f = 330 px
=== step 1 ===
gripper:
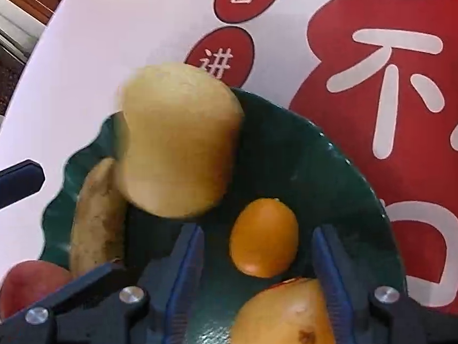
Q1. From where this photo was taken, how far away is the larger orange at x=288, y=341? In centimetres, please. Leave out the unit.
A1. 10

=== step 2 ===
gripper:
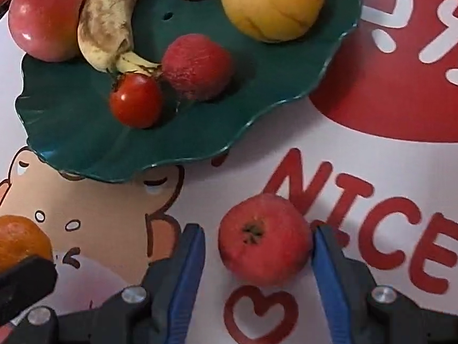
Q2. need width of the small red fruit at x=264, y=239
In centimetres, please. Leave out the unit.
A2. 3

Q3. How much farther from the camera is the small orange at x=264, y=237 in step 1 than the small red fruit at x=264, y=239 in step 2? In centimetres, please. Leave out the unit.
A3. 3

